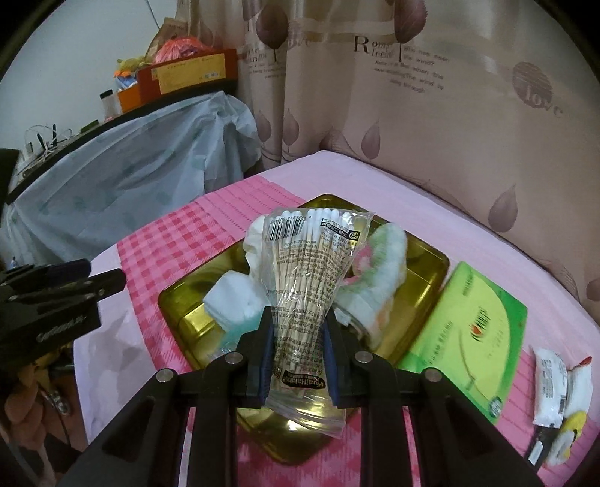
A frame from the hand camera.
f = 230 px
<question>Of pixel (x=161, y=185) and the pink-green towel at (x=383, y=270), which is a longer way from the camera?</question>
<answer>Pixel (x=161, y=185)</answer>
<question>Taking pixel (x=245, y=413) as the reference, how far behind it is pixel (x=404, y=200) in depth?</question>
<answer>21.5 centimetres</answer>
<question>Say the depth of the gold tin tray at (x=431, y=262).</question>
<answer>22.0 centimetres</answer>
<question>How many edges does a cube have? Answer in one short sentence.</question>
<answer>A cube has twelve edges.</answer>
<question>How much distance separates the camera from pixel (x=373, y=141)?</question>
<answer>41.7 centimetres</answer>
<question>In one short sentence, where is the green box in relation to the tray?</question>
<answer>The green box is lying next to the tray, on its right.</answer>
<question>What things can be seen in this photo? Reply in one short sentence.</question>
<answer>There is a gold tray, a clear packet of thin sticks, rolled and folded cloths, a green box, some small packets, a pink checked cloth, a curtain and black grippers.</answer>
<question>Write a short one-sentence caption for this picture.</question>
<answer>A black gripper reaches for a clear plastic packet of sticks above a shiny tray on a table.</answer>
